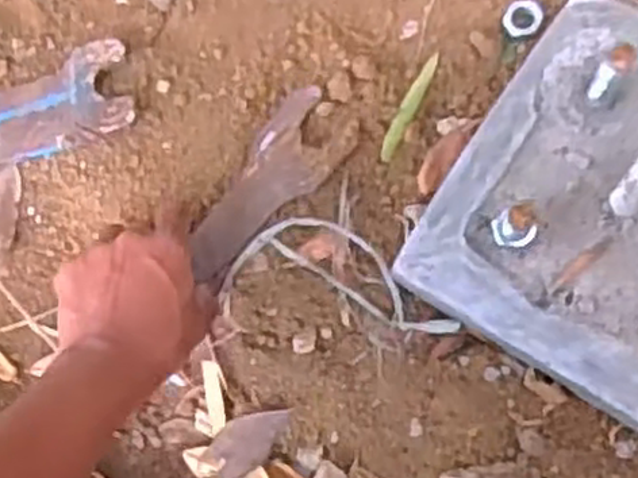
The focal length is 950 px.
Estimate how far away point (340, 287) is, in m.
0.622
